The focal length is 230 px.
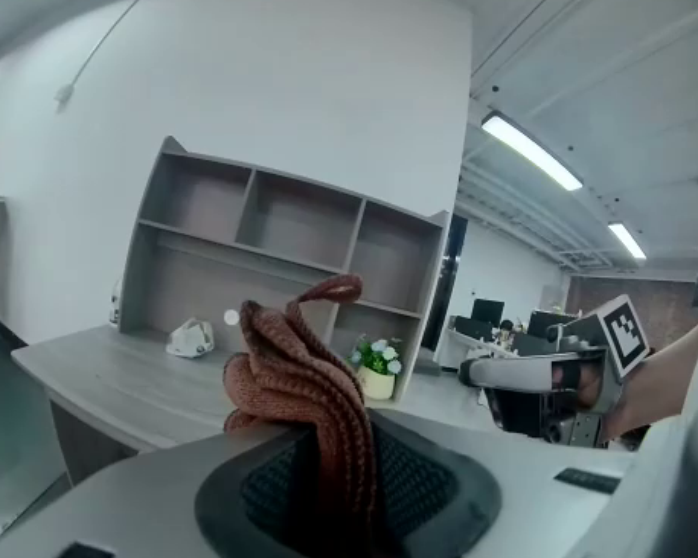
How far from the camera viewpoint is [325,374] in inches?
3.48

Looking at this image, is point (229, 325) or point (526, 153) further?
point (526, 153)

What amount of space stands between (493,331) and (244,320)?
3.55 meters

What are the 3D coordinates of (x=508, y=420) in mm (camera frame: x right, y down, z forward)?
(148, 128, 165)

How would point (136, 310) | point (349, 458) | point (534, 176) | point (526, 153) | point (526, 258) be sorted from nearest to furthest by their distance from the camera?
point (349, 458), point (136, 310), point (526, 153), point (534, 176), point (526, 258)

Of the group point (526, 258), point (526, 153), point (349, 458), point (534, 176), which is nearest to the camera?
point (349, 458)

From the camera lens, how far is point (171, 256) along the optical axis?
0.65 metres

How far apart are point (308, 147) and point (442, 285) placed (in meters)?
3.33

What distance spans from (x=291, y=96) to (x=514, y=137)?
5.755 feet

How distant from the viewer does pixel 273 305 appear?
2.333 feet

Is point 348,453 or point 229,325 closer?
point 348,453

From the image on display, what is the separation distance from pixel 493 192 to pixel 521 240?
150.2cm

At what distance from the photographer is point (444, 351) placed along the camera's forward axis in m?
3.51

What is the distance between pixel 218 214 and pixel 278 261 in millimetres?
256

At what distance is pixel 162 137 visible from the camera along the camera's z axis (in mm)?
646

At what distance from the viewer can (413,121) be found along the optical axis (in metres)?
0.80

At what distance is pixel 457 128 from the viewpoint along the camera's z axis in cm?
83.0

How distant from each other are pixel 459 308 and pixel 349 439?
13.183 ft

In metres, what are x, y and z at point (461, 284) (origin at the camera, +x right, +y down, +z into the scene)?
(1.871, 0.075, 3.630)

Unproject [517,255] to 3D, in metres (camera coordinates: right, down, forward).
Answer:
(3.199, -0.486, 3.831)

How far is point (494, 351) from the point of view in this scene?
2.54 metres

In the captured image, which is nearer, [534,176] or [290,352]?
[290,352]

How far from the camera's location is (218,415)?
0.37m
